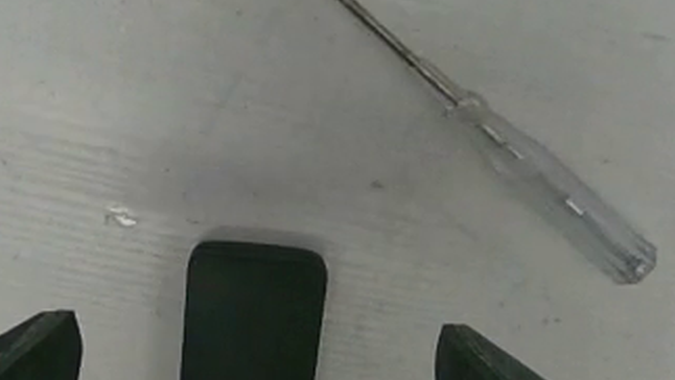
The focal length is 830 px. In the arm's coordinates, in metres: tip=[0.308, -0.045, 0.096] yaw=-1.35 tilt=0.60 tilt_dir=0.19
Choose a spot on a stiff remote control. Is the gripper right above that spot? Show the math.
Stiff remote control: at (255, 295)
Spot straight below the gripper: (262, 219)
Offset right in the picture ≈ -0.002 m
Offset up in the picture ≈ -0.019 m
Picture right, in the arm's axes = (cos(yaw), sin(yaw)) = (cos(-1.35), sin(-1.35)) = (0.219, -0.976)
Picture up, in the arm's axes = (-sin(yaw), cos(yaw)) = (0.976, 0.219)
Move = offset right × picture right + offset up × picture up = -0.002 × (0.219, -0.976) + (-0.019) × (0.976, 0.219) = (-0.019, -0.002) m
Target = tip + move = (0.308, -0.045) + (-0.019, -0.002) = (0.289, -0.047) m
Length of the move = √((-0.019)² + (-0.002)²) = 0.019 m
Lined up (within 0.02 m)? 0.019 < 0.02, so yes
